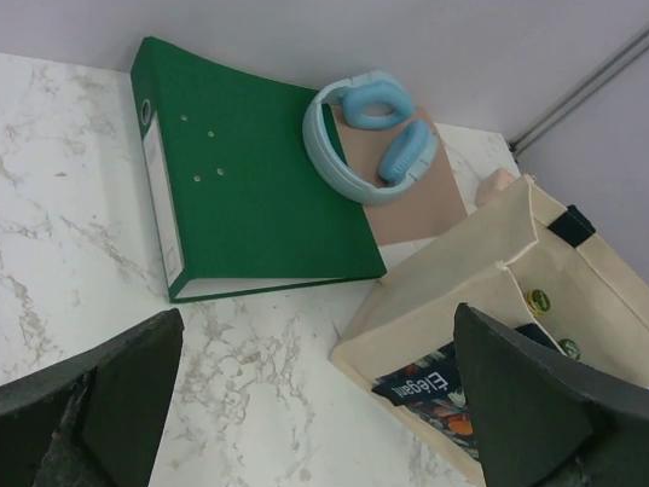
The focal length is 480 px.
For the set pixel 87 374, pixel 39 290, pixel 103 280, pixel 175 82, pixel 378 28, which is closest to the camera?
pixel 87 374

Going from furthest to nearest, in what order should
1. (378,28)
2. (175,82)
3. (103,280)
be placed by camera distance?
(378,28)
(175,82)
(103,280)

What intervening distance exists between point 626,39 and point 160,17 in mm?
758

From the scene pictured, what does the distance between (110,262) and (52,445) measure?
18.25 inches

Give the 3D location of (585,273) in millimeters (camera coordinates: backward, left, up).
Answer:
(-487, -270, -31)

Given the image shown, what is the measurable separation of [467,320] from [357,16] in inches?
23.59

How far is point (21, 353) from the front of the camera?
42.5 cm

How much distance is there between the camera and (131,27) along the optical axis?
0.57 metres

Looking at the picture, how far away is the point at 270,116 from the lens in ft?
2.11

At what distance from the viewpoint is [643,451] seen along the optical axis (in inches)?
2.40

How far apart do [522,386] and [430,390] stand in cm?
41.9

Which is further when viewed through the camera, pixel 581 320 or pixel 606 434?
pixel 581 320

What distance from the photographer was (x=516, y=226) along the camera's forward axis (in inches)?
17.41

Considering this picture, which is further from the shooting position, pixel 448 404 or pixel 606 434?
pixel 448 404

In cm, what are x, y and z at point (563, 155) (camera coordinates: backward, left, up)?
(-95.5, -48.1, 17.7)

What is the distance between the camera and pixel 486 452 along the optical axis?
11.8 centimetres

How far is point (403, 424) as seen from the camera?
565 mm

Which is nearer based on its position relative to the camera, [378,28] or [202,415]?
[202,415]

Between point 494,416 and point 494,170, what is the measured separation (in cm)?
87.4

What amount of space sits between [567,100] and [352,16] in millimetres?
521

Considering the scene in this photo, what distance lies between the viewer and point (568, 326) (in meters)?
0.53

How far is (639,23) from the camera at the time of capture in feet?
2.59

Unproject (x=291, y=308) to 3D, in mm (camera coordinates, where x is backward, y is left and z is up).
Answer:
(-575, 40, -80)
